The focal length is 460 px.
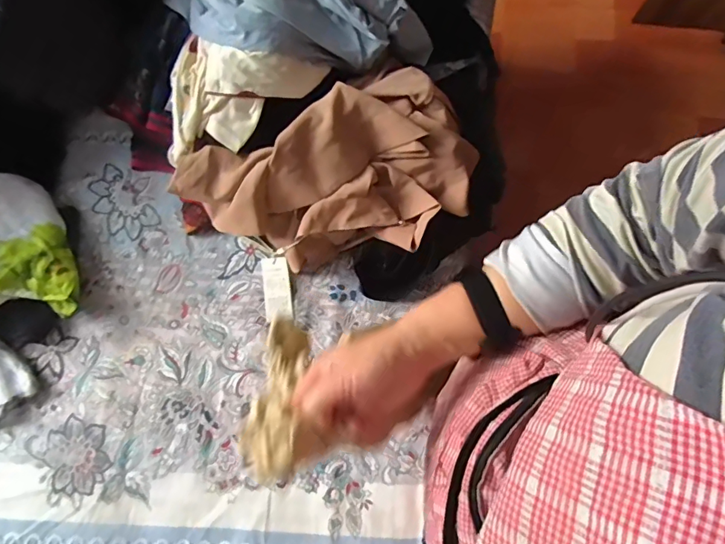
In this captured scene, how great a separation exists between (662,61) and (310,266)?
135.5cm

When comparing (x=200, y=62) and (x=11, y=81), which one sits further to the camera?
(x=11, y=81)

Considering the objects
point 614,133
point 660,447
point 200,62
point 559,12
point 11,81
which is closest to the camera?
point 660,447

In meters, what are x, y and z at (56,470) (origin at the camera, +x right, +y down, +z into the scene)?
(-0.430, 0.278, 0.647)

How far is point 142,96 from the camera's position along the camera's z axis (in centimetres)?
69.8

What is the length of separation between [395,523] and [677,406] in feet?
1.83

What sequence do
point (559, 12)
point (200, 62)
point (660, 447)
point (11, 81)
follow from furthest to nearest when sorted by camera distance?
point (559, 12)
point (11, 81)
point (200, 62)
point (660, 447)

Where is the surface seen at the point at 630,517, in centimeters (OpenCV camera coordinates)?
(10.2, 9.4, 17.6)

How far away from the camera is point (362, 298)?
2.312ft

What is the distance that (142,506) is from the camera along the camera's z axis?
2.113ft

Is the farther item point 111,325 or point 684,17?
point 684,17

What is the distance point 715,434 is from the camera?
0.528ft

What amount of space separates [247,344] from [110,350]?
0.20 m

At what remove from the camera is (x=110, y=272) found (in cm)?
70.5

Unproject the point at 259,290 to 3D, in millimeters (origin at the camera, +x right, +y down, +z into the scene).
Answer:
(-157, 29, 705)

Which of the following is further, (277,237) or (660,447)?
(277,237)

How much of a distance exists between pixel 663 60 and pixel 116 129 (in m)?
1.52

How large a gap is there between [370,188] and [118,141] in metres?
0.43

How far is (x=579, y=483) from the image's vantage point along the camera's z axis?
0.20m

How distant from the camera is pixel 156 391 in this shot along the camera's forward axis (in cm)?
67.3

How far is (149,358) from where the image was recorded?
2.242ft

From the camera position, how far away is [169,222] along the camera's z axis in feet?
2.39

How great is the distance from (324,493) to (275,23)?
0.63 metres
